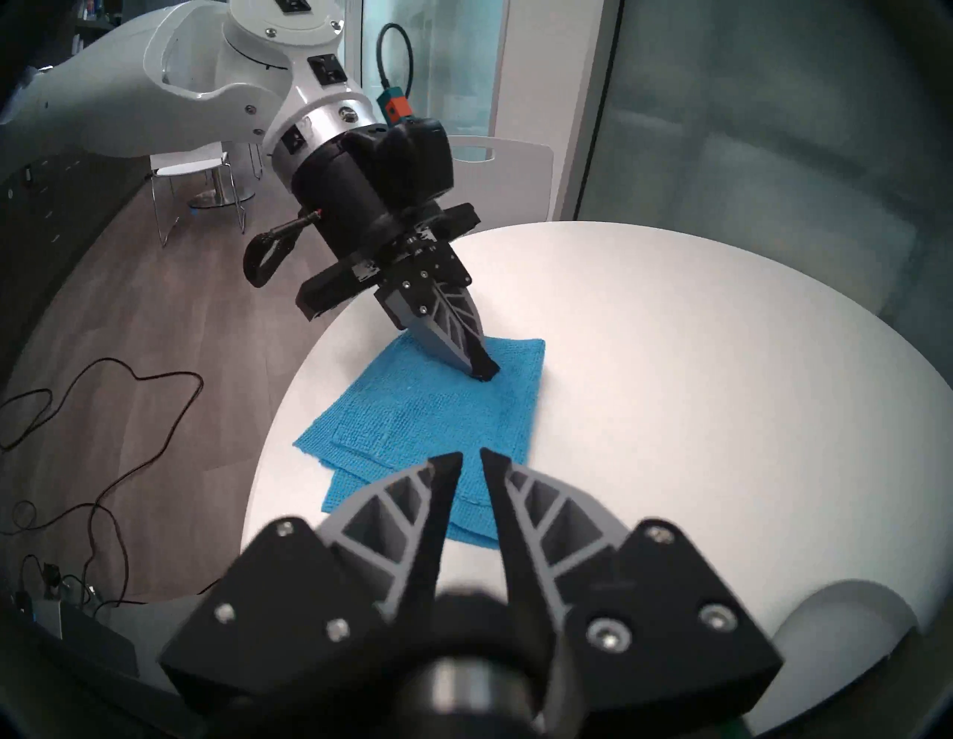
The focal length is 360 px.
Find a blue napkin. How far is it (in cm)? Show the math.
Pixel: (411, 409)
Opposite edges: (333, 404), (528, 446)
Size in pixels = √((528 - 333)² + (446 - 404)²) = 199 px
Physical size ≈ 12.3 cm
Distance from the camera = focal length · physical size / size in pixels = 360 · 12.3 / 199 = 22.3 cm
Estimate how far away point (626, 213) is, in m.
1.064
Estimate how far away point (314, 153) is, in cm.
19.3
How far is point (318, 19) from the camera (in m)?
0.180
